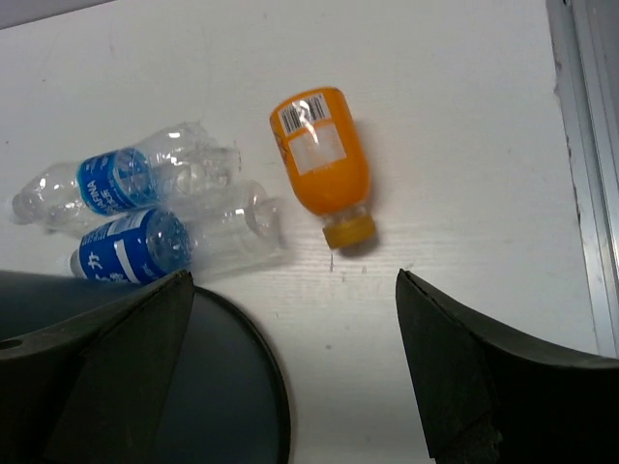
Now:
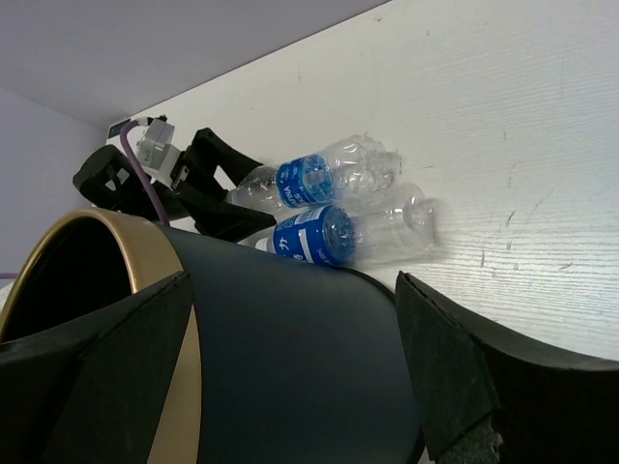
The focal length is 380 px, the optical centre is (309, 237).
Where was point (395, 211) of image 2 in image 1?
[235, 212]
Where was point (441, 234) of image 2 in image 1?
[287, 237]
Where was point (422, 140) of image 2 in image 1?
[262, 133]
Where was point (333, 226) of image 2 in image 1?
[160, 234]
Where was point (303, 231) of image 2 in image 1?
[120, 243]
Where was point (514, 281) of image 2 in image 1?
[363, 285]
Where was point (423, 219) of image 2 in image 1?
[267, 221]
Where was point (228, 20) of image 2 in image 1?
out of view
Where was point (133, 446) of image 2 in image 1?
on the gripper
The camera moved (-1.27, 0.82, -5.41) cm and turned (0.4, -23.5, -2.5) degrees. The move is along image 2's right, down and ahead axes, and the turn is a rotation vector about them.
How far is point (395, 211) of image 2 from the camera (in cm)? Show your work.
Same point in image 1: (235, 212)
Lens distortion: small
Corrected for the turn = (235, 212) rotated by (-0.4, 23.5, 2.5) degrees = (394, 215)
Shift in y = 215 - 211 = 4 px, too small to triangulate
Estimated depth ~ 40.6 cm
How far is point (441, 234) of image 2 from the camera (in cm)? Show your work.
Same point in image 1: (287, 237)
Lens distortion: small
Corrected for the turn = (287, 237) rotated by (-0.4, 23.5, 2.5) degrees = (449, 242)
Shift in x = 449 - 441 = 8 px, too small to triangulate
Estimated depth ~ 37.0 cm
